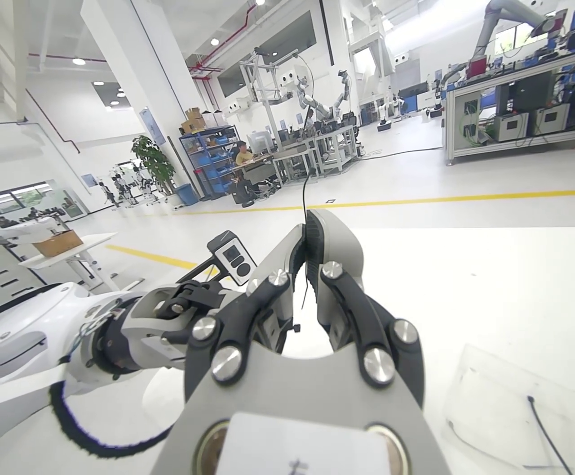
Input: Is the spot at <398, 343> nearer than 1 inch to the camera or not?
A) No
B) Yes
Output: A
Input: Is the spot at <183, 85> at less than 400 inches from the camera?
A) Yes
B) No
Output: A
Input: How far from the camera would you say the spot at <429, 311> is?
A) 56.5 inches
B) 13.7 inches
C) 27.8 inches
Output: B
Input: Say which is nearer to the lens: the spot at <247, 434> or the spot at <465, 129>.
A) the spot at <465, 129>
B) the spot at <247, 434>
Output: B
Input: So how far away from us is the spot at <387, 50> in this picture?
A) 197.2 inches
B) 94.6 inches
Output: A
